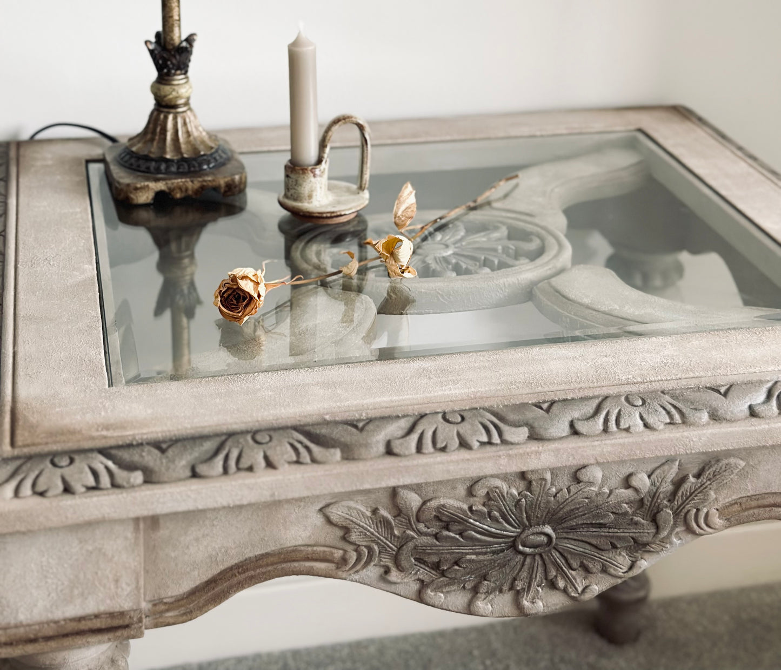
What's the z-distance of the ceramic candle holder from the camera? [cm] About 116.1 centimeters
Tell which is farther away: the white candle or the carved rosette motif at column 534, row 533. The white candle
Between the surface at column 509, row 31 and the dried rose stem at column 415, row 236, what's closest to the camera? The dried rose stem at column 415, row 236
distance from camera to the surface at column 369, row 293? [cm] About 104.4 centimeters
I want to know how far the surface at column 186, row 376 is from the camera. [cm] About 93.8 centimeters
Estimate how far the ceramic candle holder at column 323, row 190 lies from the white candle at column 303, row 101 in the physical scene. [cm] About 7.8 centimeters
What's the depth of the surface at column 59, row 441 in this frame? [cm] About 87.7 centimeters
